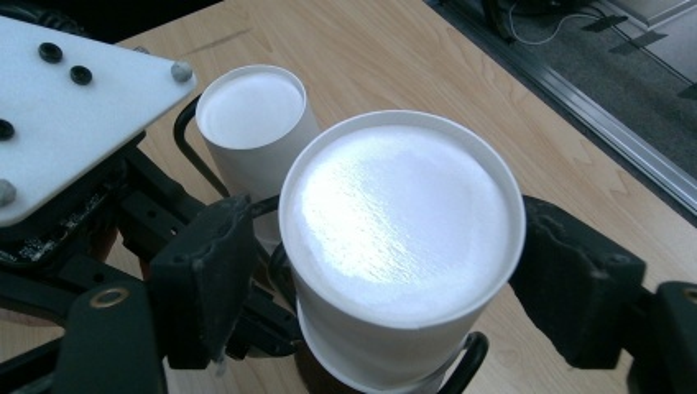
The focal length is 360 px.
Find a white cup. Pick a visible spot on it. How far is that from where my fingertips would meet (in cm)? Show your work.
Where the fingertips would meet: pixel (375, 217), depth ≈ 11.2 cm
White cup: pixel (255, 117), depth ≈ 16.9 cm
Forward = object depth - fingertip depth = 16.9 - 11.2 = 5.7 cm
Right of the fingertips ≈ -5.2 cm
Down from the fingertips ≈ -4.4 cm
Distance = sqrt(forward^2 + right^2 + down^2) = sqrt(5.7^2 + (-5.2)^2 + (-4.4)^2) = 8.9 cm
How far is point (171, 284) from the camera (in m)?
0.064
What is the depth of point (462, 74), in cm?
37.6
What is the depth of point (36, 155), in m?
0.075
